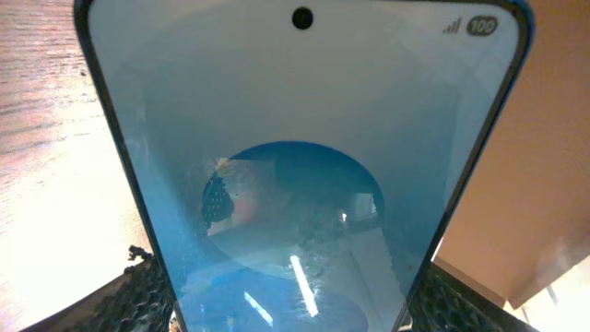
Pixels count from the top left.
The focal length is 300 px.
> Is point column 15, row 185 more in the foreground than point column 552, row 38?
[A] No [B] Yes
[B] Yes
> please estimate depth for point column 234, row 89
[A] 6.2 cm [B] 2.0 cm [C] 3.6 cm [D] 1.2 cm
[A] 6.2 cm
> From where this photo was taken, how far away is point column 316, row 42?
[A] 5.7 cm [B] 2.7 cm
[A] 5.7 cm
> What is the depth value of point column 110, row 116?
[A] 3.0 cm [B] 6.6 cm [C] 14.4 cm [D] 31.6 cm
[B] 6.6 cm
> Point column 459, row 303 — depth?
[A] 14.9 cm [B] 6.9 cm [C] 32.3 cm
[B] 6.9 cm
> Depth to point column 362, row 284, please.
[A] 9.0 cm [B] 6.2 cm [C] 4.2 cm [D] 2.9 cm
[A] 9.0 cm
> Q: distance between point column 316, row 42 and point column 362, row 284?
[A] 4.0 cm [B] 7.0 cm [C] 2.3 cm
[B] 7.0 cm
